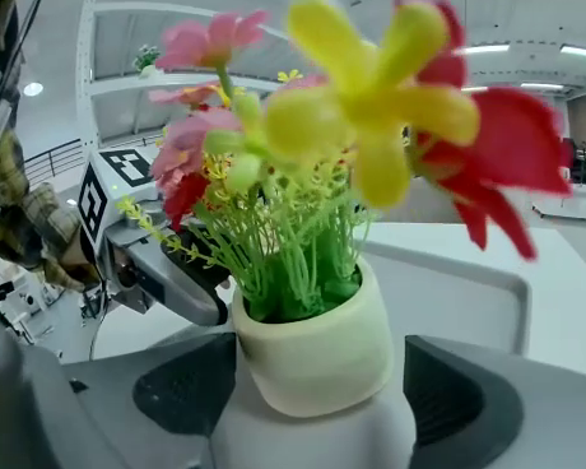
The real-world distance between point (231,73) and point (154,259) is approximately 189.2 cm.
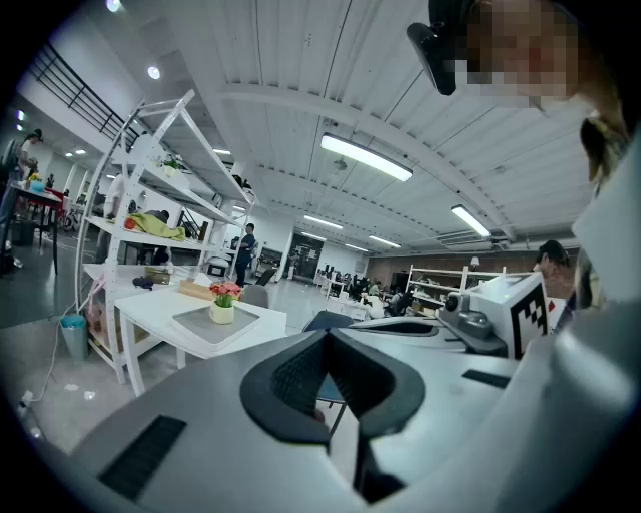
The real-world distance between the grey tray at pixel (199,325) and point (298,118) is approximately 241.3 cm.
